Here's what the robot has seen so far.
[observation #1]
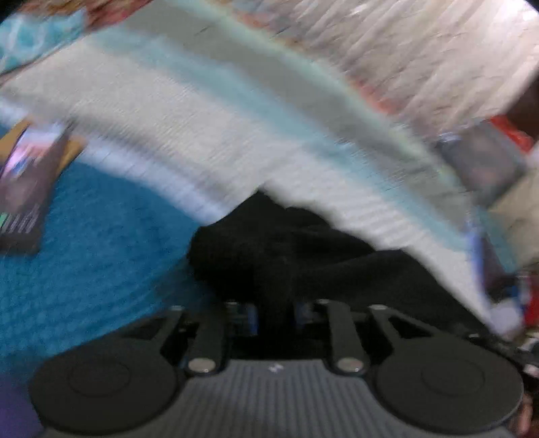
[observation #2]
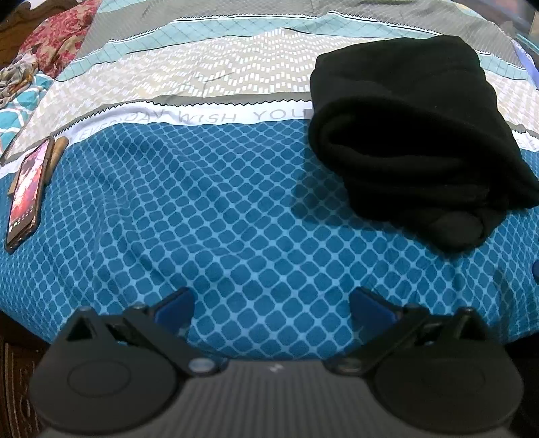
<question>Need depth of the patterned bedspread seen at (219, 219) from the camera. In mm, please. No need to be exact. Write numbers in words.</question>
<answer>One hundred sixty-nine millimetres</answer>
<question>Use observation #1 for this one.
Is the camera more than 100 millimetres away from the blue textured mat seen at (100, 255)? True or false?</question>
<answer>True</answer>
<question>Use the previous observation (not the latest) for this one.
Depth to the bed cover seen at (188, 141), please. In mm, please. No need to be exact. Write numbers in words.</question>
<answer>Three hundred eighteen millimetres</answer>
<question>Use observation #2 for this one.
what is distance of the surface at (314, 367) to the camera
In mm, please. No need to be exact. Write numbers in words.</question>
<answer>Fifty-nine millimetres</answer>
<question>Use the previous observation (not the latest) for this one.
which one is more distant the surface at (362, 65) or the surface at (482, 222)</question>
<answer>The surface at (362, 65)</answer>
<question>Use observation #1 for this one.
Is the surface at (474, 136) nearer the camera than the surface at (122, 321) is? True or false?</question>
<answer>False</answer>
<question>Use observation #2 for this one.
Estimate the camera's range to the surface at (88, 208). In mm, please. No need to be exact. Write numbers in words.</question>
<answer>One hundred seventy-nine millimetres</answer>
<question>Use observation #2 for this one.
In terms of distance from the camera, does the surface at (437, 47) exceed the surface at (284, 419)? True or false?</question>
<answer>True</answer>
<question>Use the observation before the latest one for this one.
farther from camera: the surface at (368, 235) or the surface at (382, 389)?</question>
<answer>The surface at (368, 235)</answer>
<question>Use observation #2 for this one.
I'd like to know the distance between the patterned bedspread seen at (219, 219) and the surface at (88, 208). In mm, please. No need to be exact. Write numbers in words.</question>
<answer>One hundred thirty-two millimetres</answer>
